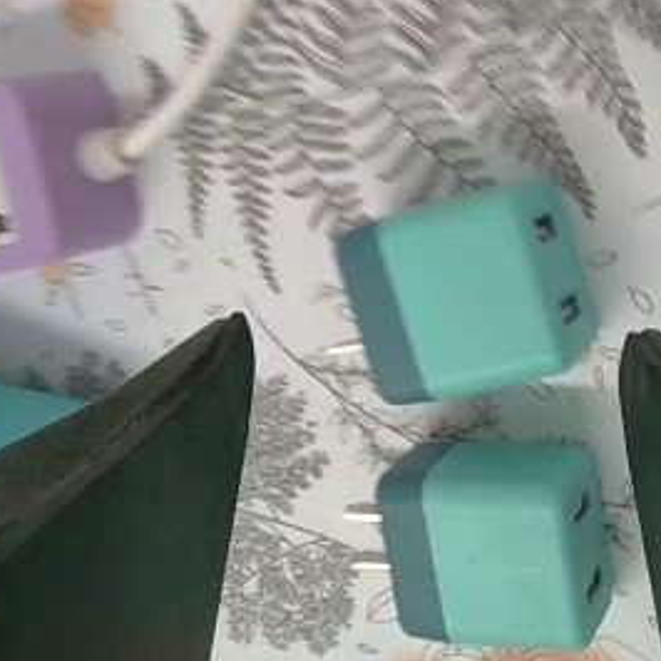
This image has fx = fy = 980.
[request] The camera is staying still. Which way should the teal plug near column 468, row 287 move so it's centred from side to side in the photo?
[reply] left
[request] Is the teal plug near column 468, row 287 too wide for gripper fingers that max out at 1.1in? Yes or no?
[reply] yes
